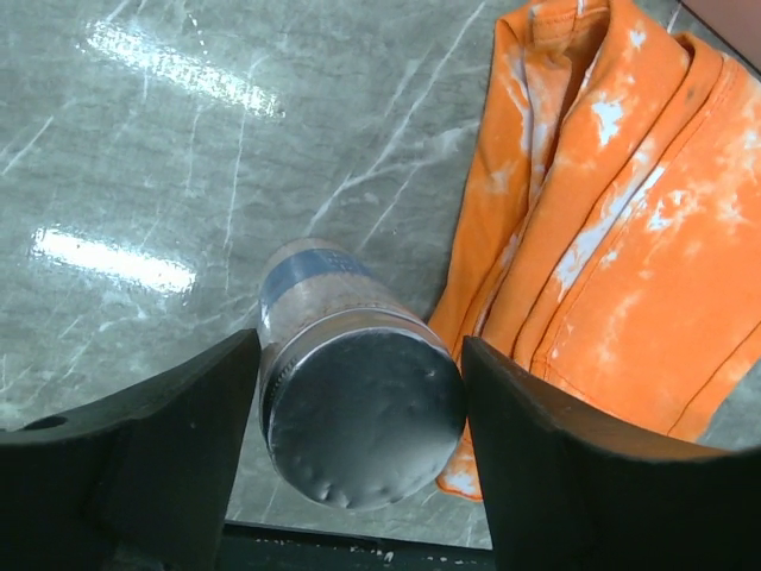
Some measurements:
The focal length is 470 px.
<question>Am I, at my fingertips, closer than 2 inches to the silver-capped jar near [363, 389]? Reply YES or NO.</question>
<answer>YES</answer>
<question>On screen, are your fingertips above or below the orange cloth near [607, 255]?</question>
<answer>In the shot, the fingertips are below the orange cloth near [607, 255].</answer>
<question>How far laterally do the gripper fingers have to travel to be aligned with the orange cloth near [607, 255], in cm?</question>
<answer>Close to 13.8 centimeters to the right.</answer>
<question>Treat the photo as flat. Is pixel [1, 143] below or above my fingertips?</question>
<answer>In the photo, pixel [1, 143] is above the fingertips.</answer>
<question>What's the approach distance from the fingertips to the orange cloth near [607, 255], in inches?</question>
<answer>Approximately 4.2 inches.</answer>
